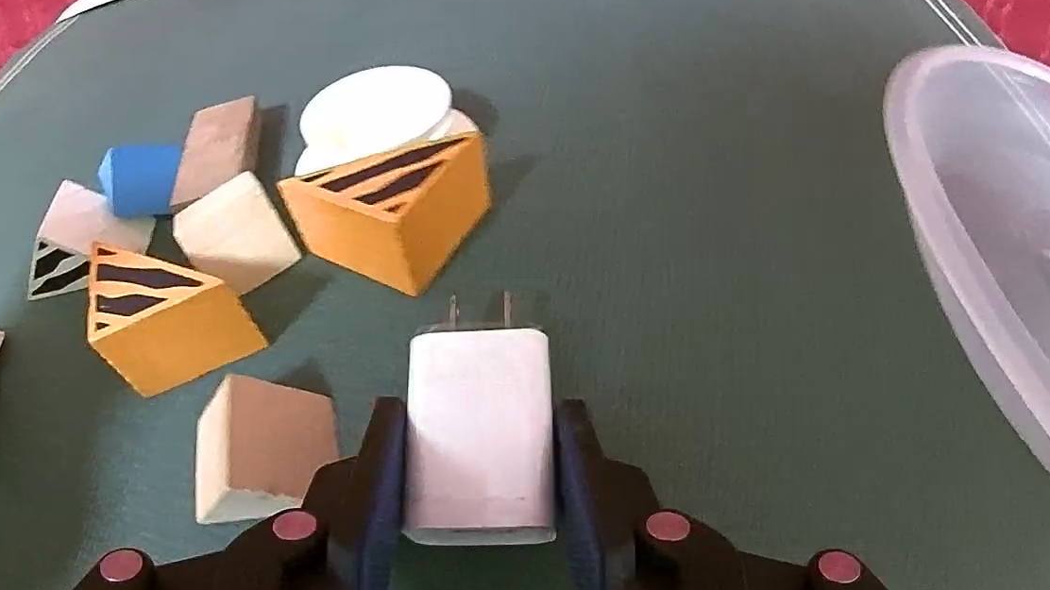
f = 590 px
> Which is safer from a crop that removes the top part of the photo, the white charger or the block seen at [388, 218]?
the white charger
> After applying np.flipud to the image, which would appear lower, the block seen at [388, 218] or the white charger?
the block
